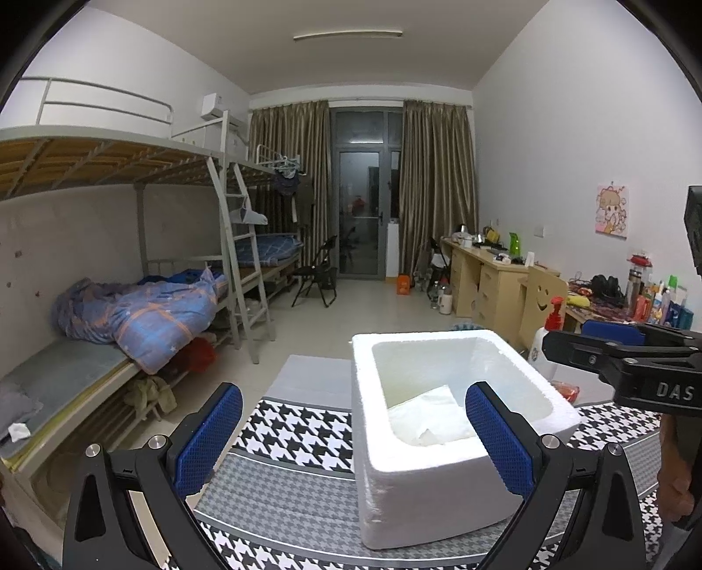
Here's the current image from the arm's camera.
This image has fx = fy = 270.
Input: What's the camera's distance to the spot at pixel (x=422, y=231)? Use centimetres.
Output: 353.5
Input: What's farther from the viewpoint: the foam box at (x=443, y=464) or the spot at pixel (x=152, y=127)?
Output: spot at pixel (x=152, y=127)
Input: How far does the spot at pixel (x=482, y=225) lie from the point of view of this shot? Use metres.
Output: 3.198
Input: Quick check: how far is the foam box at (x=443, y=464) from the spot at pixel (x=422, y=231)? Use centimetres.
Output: 369.3
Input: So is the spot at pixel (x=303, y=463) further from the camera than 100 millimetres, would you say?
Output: yes
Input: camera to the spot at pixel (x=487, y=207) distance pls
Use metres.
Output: 3.020
